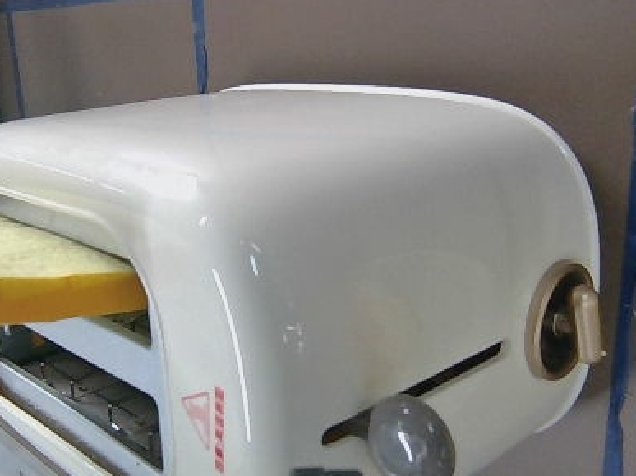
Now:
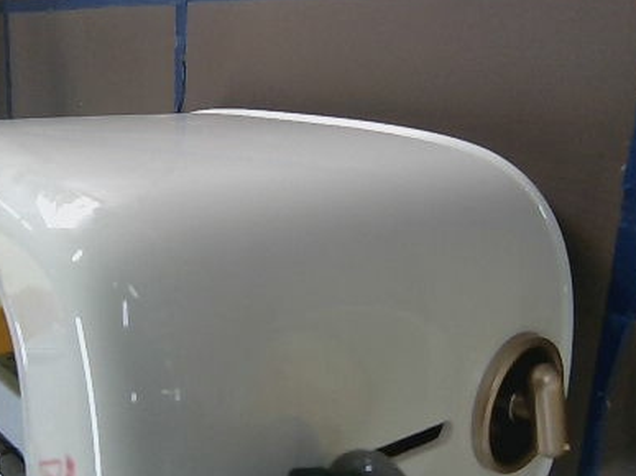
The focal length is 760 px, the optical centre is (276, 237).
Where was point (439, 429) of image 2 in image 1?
[498, 346]
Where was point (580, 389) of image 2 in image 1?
[609, 303]
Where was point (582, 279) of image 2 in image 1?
[602, 210]
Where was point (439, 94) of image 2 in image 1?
[459, 58]
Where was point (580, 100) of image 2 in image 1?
[590, 54]
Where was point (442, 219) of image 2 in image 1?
[487, 167]
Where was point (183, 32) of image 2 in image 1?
[200, 18]
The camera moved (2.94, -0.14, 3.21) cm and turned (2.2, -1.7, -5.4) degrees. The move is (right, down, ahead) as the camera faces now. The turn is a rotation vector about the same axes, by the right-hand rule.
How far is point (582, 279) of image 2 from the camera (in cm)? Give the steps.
Match in image 1: (602, 210)
Lens distortion: small
Corrected for the turn = (602, 210) rotated by (-2.2, 1.7, 5.4) degrees = (629, 271)
Disparity in x = 629 - 582 = 47 px
Pixels from centre = 629 - 276 = 353 px
Depth = (focal length × move right - pixels from centre × move ahead) / disparity = (760 × 2.94 - 353 × 3.21) / 47 = (2234.4 - 1133.13) / 47 = 1101.27 / 47 = 23.4 cm
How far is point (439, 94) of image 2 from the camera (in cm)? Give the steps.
Match in image 1: (459, 58)
Lens distortion: small
Corrected for the turn = (459, 58) rotated by (-2.2, 1.7, 5.4) degrees = (496, 106)
Disparity in x = 496 - 439 = 57 px
Pixels from centre = 496 - 276 = 220 px
Depth = (focal length × move right - pixels from centre × move ahead) / disparity = (760 × 2.94 - 220 × 3.21) / 57 = (2234.4 - 706.2) / 57 = 1528.2 / 57 = 26.8 cm
